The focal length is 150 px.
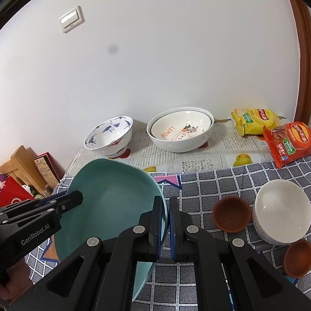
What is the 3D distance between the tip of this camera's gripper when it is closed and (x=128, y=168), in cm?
5.3

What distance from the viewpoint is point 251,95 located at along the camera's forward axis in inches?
16.39

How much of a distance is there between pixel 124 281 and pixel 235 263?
48 millimetres

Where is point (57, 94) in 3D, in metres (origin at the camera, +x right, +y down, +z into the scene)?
(-0.414, -0.260, 0.484)

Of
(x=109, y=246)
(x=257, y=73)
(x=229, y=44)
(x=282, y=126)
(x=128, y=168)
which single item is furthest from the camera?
(x=257, y=73)

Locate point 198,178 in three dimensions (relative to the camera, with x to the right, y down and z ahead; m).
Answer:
(0.098, 0.052, 0.324)

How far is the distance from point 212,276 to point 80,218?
169 millimetres

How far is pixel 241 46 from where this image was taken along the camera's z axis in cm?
31.6

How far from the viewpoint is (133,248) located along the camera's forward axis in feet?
0.20

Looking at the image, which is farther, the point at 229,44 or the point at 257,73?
the point at 257,73

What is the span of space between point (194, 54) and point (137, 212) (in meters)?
0.46

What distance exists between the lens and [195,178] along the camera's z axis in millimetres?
326

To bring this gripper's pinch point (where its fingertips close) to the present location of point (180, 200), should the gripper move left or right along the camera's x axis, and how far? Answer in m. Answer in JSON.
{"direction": "right", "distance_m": 0.042}

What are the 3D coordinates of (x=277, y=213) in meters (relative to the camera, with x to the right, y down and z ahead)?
(0.225, 0.106, 0.188)

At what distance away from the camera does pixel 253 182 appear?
10.60 inches

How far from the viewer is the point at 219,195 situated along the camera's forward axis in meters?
0.28

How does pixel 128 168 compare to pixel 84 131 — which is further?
pixel 84 131

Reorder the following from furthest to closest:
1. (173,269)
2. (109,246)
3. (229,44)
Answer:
(229,44), (173,269), (109,246)

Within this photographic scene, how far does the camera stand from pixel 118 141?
409 mm

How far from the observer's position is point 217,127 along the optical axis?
17.88 inches

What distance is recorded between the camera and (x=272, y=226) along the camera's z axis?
7.07 inches

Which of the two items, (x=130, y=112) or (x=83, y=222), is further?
(x=130, y=112)

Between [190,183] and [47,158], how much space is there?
783mm

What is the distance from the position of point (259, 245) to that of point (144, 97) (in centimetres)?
52.0

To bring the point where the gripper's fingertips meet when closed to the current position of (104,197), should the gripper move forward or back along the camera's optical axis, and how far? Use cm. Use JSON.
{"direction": "forward", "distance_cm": 3.6}

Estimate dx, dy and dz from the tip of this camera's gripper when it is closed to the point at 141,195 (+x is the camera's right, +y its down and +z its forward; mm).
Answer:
(-24, -2, 19)

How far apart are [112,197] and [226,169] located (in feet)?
0.88
